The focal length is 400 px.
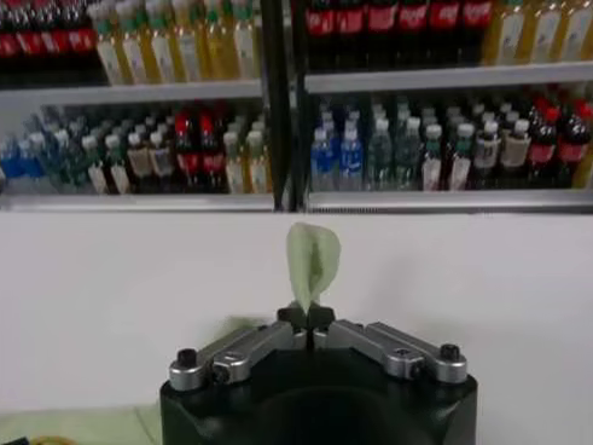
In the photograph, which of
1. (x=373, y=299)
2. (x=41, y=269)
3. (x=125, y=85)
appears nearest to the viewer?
(x=373, y=299)

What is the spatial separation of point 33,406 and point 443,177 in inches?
42.58

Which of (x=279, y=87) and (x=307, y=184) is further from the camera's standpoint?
(x=307, y=184)

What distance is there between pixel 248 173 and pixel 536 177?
797 millimetres

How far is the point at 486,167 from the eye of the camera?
106.7 cm

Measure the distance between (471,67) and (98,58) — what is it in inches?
37.43

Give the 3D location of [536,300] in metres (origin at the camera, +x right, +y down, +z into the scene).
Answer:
(0.164, 0.053, 0.271)

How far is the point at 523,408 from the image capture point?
213mm

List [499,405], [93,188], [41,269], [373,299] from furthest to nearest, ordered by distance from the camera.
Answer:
1. [93,188]
2. [41,269]
3. [373,299]
4. [499,405]

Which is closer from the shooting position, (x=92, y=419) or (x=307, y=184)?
(x=92, y=419)

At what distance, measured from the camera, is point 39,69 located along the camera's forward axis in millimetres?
1089

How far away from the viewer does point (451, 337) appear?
0.252 m

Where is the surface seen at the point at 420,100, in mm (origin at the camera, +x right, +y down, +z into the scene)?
(374, -364, 1205)

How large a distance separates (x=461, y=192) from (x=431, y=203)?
0.086 m

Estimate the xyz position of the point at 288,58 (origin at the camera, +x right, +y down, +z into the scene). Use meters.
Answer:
(-0.019, -0.370, 0.908)

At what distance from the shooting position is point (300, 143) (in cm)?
105.3

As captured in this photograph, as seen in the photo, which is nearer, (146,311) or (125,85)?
(146,311)

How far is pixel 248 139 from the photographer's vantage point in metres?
1.121

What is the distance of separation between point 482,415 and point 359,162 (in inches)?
37.06

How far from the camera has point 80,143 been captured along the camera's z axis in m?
1.208

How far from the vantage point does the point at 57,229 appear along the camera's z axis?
0.381 metres

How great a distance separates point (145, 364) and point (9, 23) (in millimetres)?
1169

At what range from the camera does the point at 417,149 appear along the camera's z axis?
1072mm
